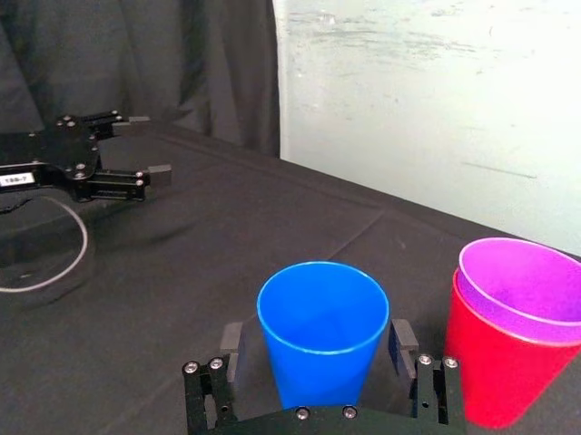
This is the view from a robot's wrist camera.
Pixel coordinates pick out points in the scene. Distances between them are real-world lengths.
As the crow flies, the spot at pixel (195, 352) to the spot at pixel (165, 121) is 654 millimetres.
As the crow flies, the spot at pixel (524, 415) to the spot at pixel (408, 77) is 600 millimetres.
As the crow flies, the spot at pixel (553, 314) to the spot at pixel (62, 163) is 341 millimetres.
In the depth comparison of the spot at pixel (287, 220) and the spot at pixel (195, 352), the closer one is the spot at pixel (195, 352).
